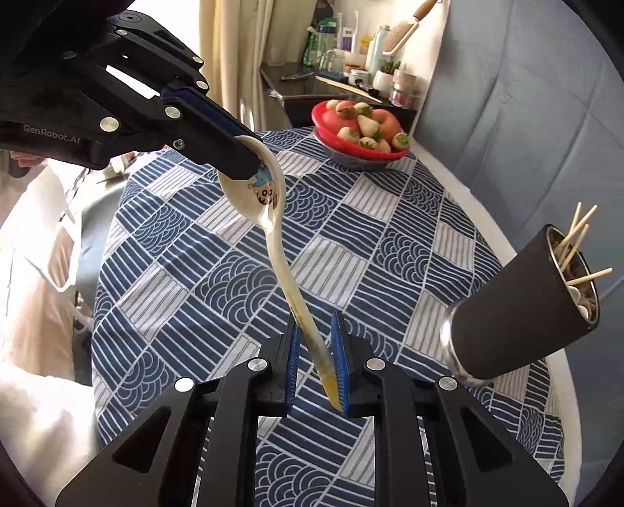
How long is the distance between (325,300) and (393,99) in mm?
550

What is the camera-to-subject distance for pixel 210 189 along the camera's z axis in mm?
328

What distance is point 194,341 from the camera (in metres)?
0.207

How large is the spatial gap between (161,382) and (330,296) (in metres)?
0.198

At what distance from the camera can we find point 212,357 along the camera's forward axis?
0.660ft

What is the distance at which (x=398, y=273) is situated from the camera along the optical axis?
28.0 cm

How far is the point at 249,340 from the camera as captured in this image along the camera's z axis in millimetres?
217

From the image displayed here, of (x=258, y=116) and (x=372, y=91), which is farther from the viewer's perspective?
(x=258, y=116)

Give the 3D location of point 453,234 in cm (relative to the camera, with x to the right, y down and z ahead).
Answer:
(22.8, -3.9, 33.6)

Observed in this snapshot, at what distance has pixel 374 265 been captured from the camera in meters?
0.284

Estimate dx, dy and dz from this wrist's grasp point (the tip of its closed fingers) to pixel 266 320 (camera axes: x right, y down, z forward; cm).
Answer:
(-4.6, 2.4, 10.1)

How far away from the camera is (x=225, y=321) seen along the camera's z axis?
22.4cm

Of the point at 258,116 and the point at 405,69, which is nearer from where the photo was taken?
the point at 405,69

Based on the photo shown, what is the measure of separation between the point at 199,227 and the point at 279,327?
169mm

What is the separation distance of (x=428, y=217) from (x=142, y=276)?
1.367 ft

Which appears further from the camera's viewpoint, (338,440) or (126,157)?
(126,157)

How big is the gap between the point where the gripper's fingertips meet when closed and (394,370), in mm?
62

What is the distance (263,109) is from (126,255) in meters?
0.915

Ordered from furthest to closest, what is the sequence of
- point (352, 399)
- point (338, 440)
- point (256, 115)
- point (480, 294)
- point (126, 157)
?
point (126, 157) → point (256, 115) → point (480, 294) → point (338, 440) → point (352, 399)

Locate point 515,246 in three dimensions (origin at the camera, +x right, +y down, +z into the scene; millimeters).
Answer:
(387, -23, 331)

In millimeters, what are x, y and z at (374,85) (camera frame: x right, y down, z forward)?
(176, -479, 522)

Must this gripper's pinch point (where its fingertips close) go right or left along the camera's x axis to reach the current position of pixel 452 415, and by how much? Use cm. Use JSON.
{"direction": "right", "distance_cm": 3.9}

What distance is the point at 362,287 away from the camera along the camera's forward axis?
0.265 metres

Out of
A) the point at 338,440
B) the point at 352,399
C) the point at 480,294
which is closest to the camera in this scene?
the point at 352,399

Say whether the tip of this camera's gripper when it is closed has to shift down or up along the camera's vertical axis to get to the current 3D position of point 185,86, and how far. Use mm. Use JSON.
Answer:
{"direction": "up", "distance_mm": 116}

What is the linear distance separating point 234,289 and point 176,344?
0.087 metres

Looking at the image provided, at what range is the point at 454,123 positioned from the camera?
0.401 meters
